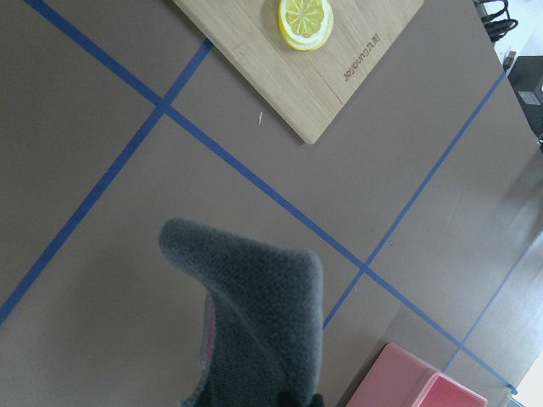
Operator: How far is the cloth located at [254, 314] from me, looking through this camera?
A. 66.0 centimeters
B. 14.3 centimeters
C. 30.7 centimeters
Robot: B
Operator: What's the distance from my viewpoint to the spot at pixel [214, 295]?
A. 8.4 centimeters
B. 17.4 centimeters
C. 36.0 centimeters
Robot: B
Operator: how about the spot at pixel [176, 249], is it farther than 10 centimeters from the camera
A. Yes
B. No
Robot: A
Operator: I need to know: is the spot at pixel [183, 250] nearer the camera than the spot at pixel [276, 51] is?
A. Yes
B. No
Robot: A
